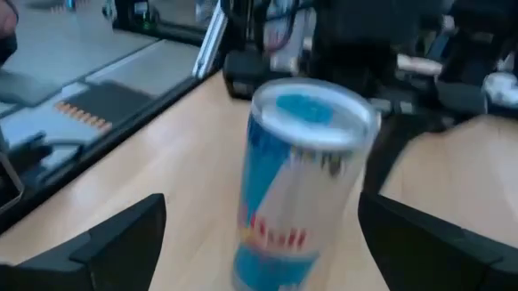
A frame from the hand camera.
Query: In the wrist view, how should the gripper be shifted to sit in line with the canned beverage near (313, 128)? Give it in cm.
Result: right by 2.0 and up by 2.8
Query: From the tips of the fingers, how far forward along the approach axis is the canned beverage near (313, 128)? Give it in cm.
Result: 1.1
